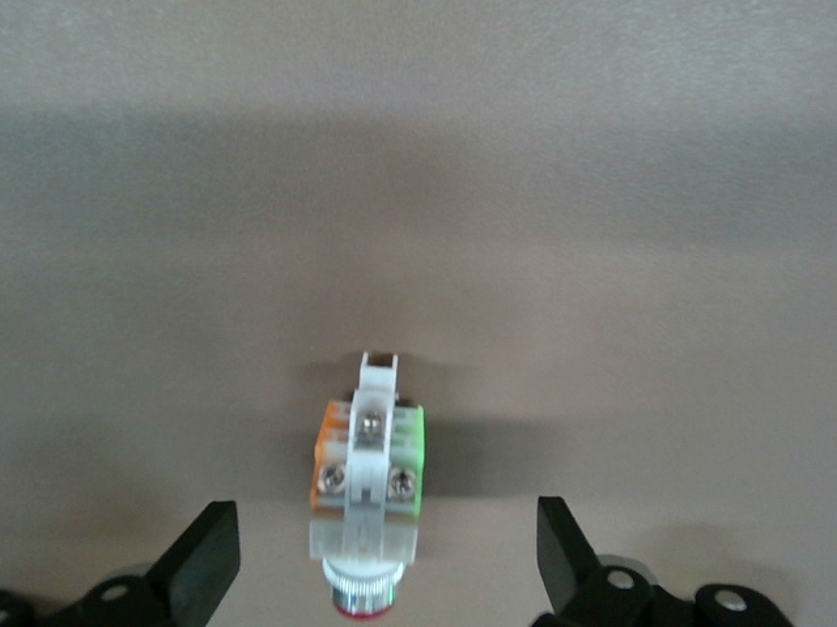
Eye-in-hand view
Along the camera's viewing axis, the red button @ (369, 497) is 133 millimeters out.
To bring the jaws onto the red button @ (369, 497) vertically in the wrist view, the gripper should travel 18 millimeters up.
